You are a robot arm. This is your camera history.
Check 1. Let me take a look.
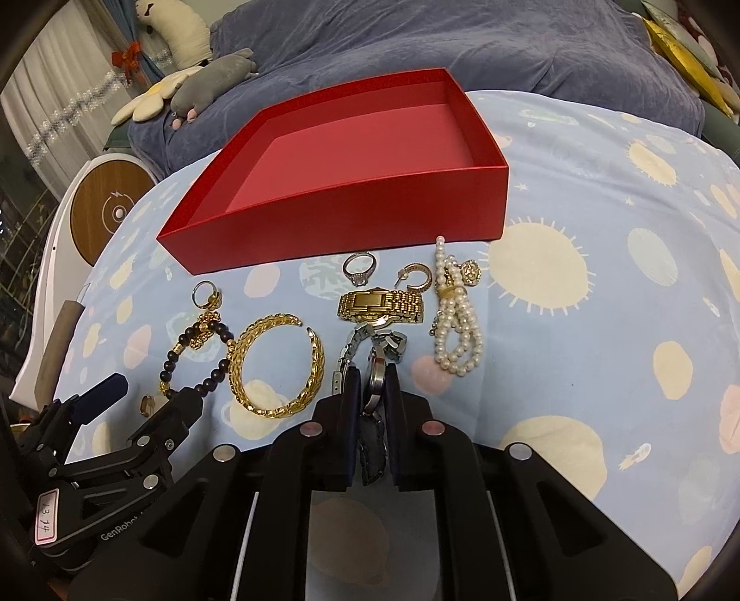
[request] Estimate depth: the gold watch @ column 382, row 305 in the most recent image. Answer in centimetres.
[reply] 14.2 centimetres.
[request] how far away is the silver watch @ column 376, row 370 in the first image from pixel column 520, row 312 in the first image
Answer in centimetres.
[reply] 7.5 centimetres.
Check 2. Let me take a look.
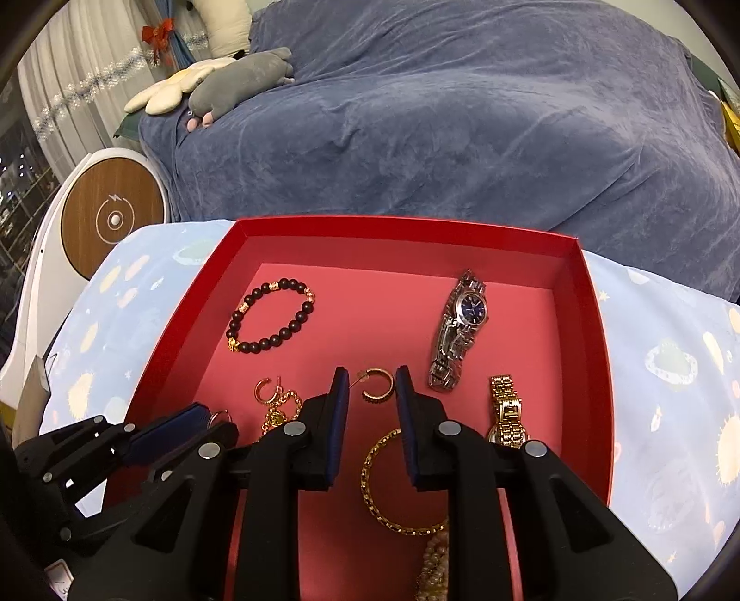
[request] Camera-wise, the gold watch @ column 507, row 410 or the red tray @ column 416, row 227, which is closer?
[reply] The gold watch.
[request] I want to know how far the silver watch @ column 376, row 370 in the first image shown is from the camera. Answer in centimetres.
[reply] 11.7 centimetres.
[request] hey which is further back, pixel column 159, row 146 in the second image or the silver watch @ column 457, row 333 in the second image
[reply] Pixel column 159, row 146 in the second image.
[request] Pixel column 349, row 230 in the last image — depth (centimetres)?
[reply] 18.2 centimetres.
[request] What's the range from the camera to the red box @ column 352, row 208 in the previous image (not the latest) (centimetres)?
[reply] 14.6 centimetres.
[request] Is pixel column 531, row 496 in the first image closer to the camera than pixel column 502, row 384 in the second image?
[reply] Yes.
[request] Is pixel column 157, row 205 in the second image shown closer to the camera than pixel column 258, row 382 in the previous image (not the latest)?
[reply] No.
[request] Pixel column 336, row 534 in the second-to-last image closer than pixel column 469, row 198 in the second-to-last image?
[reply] Yes.
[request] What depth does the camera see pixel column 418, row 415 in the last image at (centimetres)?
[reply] 8.6 centimetres.
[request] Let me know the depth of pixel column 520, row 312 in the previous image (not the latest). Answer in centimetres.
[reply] 12.6 centimetres.
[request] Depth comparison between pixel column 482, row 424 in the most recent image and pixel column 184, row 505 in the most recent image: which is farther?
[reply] Pixel column 482, row 424 in the most recent image.
